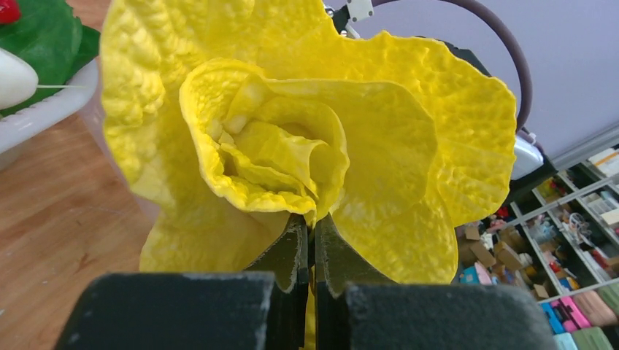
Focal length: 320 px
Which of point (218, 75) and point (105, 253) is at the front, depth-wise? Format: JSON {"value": "point (218, 75)"}
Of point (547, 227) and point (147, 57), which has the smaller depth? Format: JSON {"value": "point (147, 57)"}
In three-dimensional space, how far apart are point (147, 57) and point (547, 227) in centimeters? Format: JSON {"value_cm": 651.0}
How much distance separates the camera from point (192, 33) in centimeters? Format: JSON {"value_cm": 10.8}
